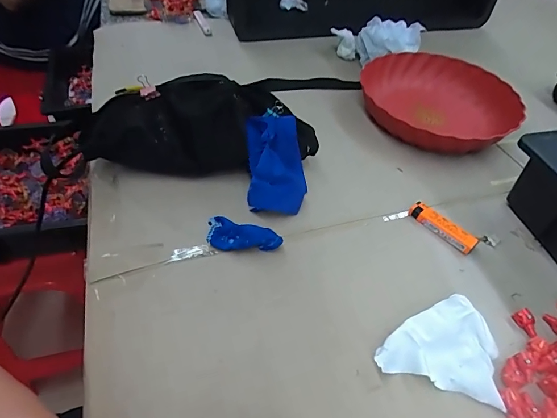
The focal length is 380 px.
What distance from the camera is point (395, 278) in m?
0.381

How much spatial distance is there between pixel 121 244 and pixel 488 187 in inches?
18.47

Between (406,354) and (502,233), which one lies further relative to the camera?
(502,233)

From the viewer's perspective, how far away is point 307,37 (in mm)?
782

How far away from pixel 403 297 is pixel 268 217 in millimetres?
171

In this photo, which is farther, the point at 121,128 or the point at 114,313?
the point at 121,128

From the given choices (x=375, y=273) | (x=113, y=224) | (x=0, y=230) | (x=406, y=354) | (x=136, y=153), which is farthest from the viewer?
(x=0, y=230)

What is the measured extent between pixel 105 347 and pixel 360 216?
0.301 meters

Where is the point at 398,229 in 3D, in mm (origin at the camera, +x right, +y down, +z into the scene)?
(139, 23, 440)

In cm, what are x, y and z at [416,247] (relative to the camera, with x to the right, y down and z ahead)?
(15.4, 4.3, 42.0)

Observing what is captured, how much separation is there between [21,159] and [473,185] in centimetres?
82.7

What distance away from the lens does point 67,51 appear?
0.982 m

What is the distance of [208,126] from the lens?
0.456m

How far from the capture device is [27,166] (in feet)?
2.462

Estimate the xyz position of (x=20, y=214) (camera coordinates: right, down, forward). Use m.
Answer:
(-0.442, 0.009, 0.648)

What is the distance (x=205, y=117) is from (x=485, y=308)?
1.215 feet

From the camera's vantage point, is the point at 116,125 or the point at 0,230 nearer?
the point at 116,125

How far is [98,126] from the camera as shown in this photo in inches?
18.30

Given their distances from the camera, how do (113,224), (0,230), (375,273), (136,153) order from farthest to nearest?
(0,230)
(136,153)
(113,224)
(375,273)

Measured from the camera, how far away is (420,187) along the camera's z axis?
0.498 metres

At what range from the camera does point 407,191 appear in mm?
487

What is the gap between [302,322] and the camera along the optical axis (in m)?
0.351

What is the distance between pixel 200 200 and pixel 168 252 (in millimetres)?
71
